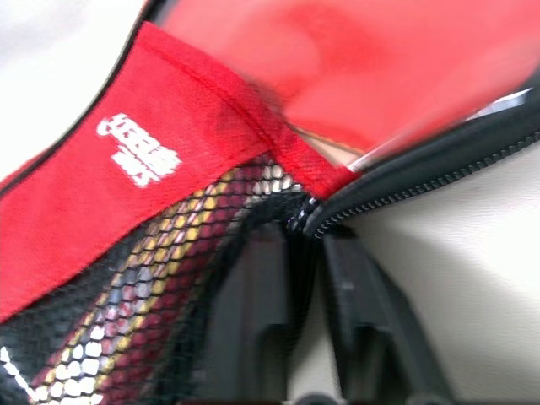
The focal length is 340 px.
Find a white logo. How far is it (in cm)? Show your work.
Pixel: (147, 160)
Endpoints: (119, 164), (148, 134)
Apparent span = √((148 − 119)² + (164 − 134)²) = 42 px
Real span ≈ 1.4 cm
Distance from the camera = focal length × real span ÷ apparent span = 340 × 1.4 ÷ 42 = 11.3 cm
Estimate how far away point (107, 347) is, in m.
0.09
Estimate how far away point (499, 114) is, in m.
0.07
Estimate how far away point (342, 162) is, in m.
0.09
